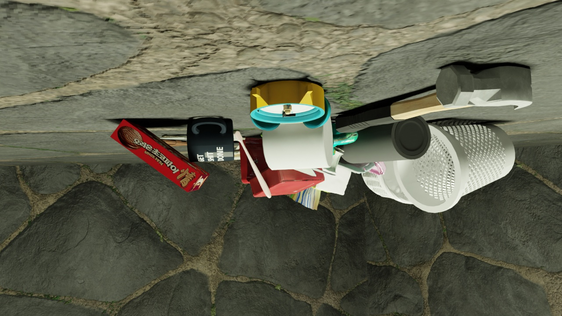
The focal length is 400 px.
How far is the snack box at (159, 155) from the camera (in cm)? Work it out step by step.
Opposite edges: (118, 125), (201, 185)
True span across the view ≈ 18.1 cm
Span in the image = √((201 - 118)² + (185 - 125)²) = 102 px
Depth = focal length × true span / span in the image = 400 × 18.1 / 102 = 71.0 cm
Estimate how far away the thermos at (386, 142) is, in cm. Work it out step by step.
Opposite edges: (342, 155), (431, 136)
True span across the view ≈ 18.3 cm
Span in the image = √((431 - 342)² + (155 - 136)²) = 91 px
Depth = focal length × true span / span in the image = 400 × 18.3 / 91 = 80.4 cm
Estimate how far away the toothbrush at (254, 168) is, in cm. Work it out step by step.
Opposite edges: (234, 131), (270, 197)
True span across the view ≈ 16.9 cm
Span in the image = √((270 - 234)² + (197 - 131)²) = 75 px
Depth = focal length × true span / span in the image = 400 × 16.9 / 75 = 90.1 cm
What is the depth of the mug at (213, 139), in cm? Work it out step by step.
Opposite edges: (186, 139), (233, 139)
True span across the view ≈ 8.2 cm
Span in the image = 233 - 186 = 47 px
Depth = focal length × true span / span in the image = 400 × 8.2 / 47 = 69.8 cm
